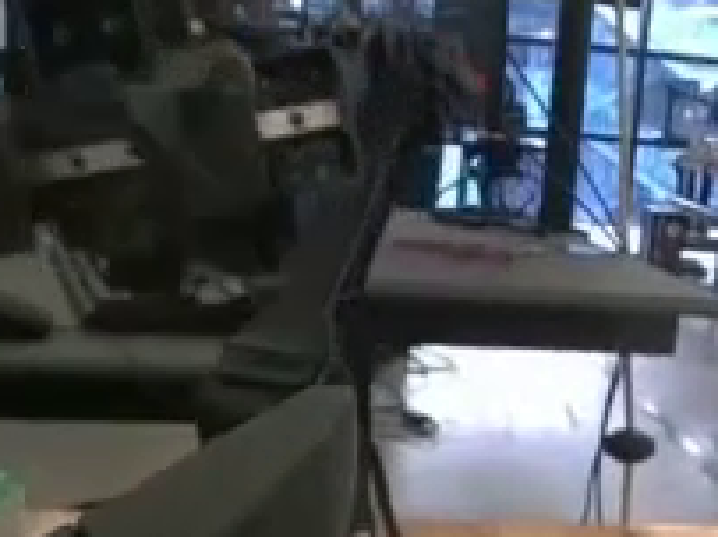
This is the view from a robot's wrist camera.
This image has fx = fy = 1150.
- Estimate the distance between the camera and the spot at 54,319. Answer in centimeters. Tell me briefly.
- About 113.2 centimeters from the camera.
- Given the spot at 93,44 and the spot at 408,15, return the one farther from the camera. Tell me briefly.
- My answer is the spot at 408,15.
- Give the depth of the spot at 652,351 relative to the camera. Answer in centimeters. Tell me briefly.
- Roughly 112.3 centimeters from the viewpoint.
- How much distance separates the camera from the spot at 192,206, in centimeters? Tell me briefly.
- Maybe 43.0 centimeters.
